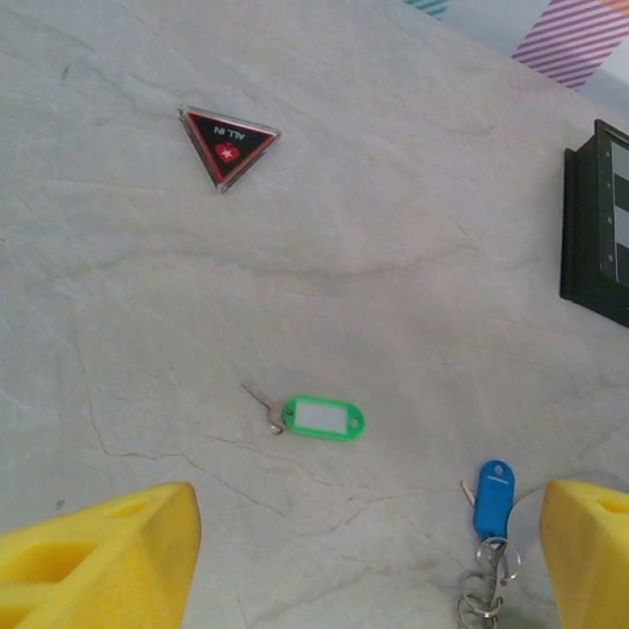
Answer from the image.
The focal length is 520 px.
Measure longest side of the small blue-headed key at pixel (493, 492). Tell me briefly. Roughly 0.045m at its longest.
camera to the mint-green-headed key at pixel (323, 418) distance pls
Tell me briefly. Its depth is about 0.289m.
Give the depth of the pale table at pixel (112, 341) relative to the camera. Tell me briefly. Looks like 0.267m.
